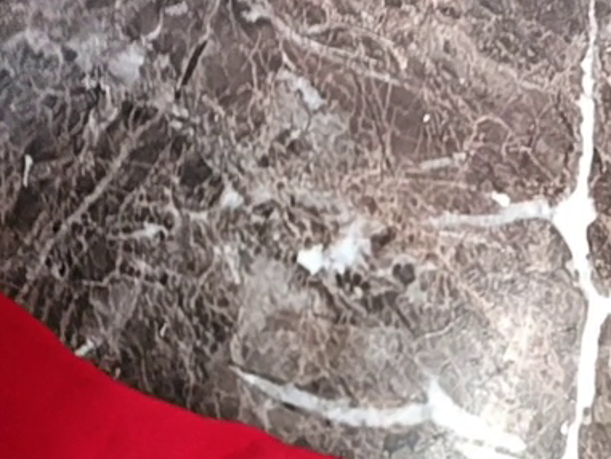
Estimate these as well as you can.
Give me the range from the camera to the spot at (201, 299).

Looking through the camera, the spot at (201, 299) is about 124 millimetres away.

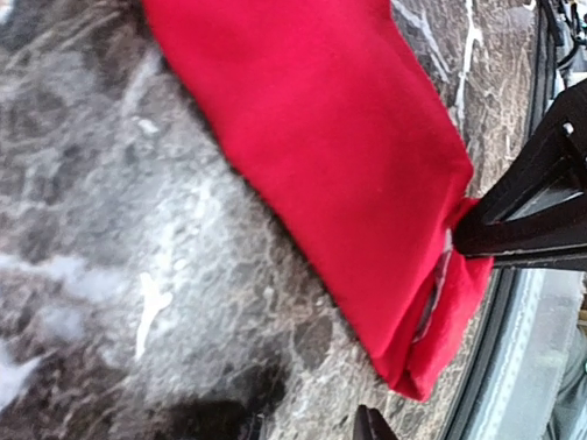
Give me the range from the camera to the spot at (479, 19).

Looking through the camera, the spot at (479, 19) is about 181 millimetres away.

